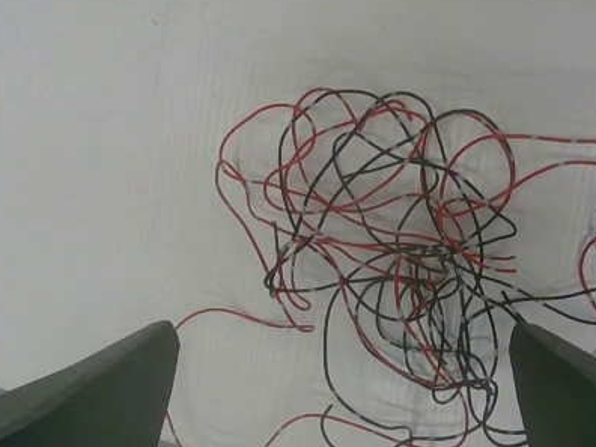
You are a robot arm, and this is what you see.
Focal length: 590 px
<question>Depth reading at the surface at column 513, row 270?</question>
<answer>25.1 cm</answer>
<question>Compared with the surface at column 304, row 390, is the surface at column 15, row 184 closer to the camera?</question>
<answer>no</answer>
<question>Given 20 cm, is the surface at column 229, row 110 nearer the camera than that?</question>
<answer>no</answer>
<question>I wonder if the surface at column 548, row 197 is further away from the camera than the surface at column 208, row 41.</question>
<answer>no</answer>
